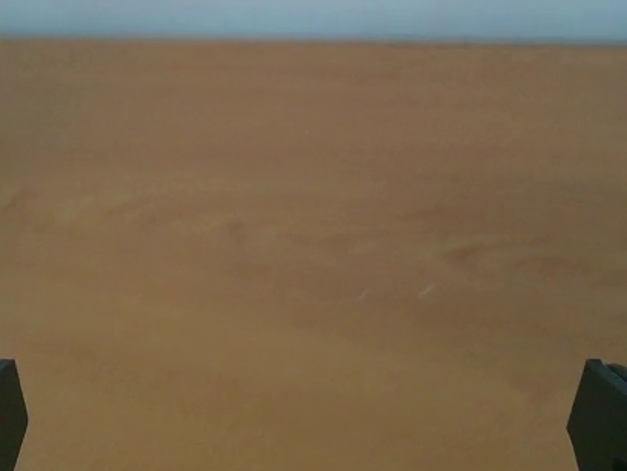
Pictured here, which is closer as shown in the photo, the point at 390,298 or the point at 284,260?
the point at 390,298

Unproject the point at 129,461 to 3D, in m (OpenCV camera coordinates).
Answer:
(-0.098, 0.119, 0.326)

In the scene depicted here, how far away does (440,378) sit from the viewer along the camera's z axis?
319 mm

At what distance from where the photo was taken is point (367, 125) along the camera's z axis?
429 mm

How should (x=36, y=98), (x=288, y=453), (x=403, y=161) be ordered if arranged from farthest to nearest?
(x=36, y=98) > (x=403, y=161) > (x=288, y=453)

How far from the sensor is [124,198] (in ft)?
1.43

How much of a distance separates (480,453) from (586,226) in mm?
144

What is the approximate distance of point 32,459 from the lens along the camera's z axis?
1.102 ft

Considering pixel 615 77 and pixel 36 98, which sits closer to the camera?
pixel 615 77

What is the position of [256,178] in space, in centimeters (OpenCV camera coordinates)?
(-4.0, -4.0, 42.1)

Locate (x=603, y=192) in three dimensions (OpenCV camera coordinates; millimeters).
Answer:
(172, -26, 360)

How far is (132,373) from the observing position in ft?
1.16

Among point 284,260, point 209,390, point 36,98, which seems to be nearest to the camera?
point 209,390

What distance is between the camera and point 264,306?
1.189ft

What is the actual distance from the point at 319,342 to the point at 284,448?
0.06 meters

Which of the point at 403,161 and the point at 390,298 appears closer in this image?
the point at 390,298

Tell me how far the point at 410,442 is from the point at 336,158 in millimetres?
193

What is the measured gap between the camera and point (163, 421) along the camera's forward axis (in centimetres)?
33.5

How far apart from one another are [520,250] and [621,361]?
77mm

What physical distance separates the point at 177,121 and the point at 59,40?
8.22 inches

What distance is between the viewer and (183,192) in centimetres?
42.7

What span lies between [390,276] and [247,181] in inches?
4.99

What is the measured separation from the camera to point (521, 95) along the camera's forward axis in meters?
0.41
